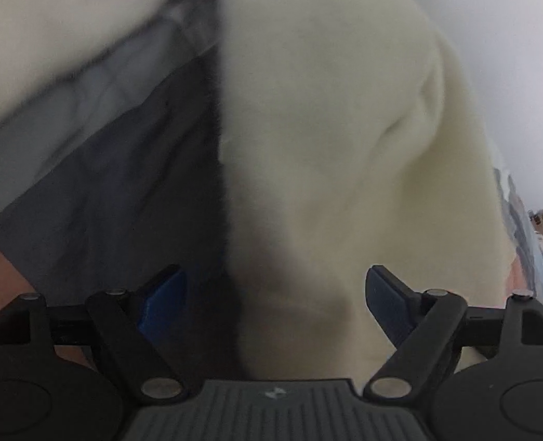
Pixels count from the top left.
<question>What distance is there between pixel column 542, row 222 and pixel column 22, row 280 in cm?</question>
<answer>Roughly 169.6 cm</answer>
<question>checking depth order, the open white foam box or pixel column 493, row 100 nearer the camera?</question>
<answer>I can't spot any open white foam box.</answer>
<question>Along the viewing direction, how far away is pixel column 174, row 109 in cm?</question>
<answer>Roughly 19.1 cm</answer>
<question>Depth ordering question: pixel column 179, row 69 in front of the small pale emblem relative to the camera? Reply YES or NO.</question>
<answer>NO</answer>
